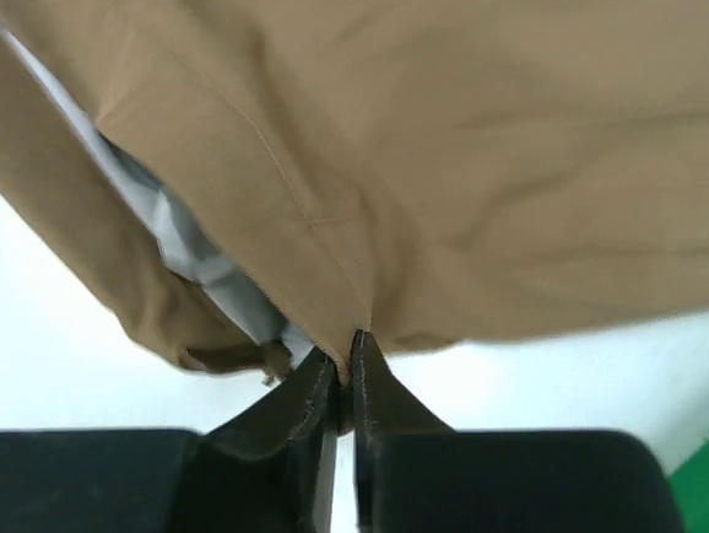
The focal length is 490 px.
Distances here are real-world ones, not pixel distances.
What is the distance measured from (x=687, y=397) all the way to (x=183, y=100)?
308 millimetres

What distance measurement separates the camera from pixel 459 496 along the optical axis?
0.100 feet

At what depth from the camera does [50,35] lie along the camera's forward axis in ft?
0.708

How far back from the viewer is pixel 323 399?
3.68 inches

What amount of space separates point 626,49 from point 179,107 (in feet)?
0.687

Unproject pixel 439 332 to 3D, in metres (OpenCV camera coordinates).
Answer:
(0.046, 0.035, 0.257)

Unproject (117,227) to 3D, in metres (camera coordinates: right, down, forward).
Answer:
(-0.118, -0.019, 0.244)

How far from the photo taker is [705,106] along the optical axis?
23.7cm

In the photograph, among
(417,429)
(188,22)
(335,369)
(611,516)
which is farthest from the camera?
(188,22)

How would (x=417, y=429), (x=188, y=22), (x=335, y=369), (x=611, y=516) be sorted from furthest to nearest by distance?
1. (x=188, y=22)
2. (x=335, y=369)
3. (x=417, y=429)
4. (x=611, y=516)

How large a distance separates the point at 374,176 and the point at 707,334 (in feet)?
0.685

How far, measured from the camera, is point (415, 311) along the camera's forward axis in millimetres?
253

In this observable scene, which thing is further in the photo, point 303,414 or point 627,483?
point 303,414

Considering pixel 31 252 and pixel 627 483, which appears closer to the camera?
pixel 627 483

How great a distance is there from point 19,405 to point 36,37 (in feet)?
0.604

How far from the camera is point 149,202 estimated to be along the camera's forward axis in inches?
9.59

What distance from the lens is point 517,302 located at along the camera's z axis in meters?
0.258

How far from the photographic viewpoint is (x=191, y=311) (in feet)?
0.809

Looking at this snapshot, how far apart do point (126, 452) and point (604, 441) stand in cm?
3.3

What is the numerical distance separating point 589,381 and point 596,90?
0.504 ft

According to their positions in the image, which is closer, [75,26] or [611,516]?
[611,516]

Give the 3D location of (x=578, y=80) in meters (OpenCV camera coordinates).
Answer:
(0.108, -0.089, 0.231)

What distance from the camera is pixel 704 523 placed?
0.665 ft
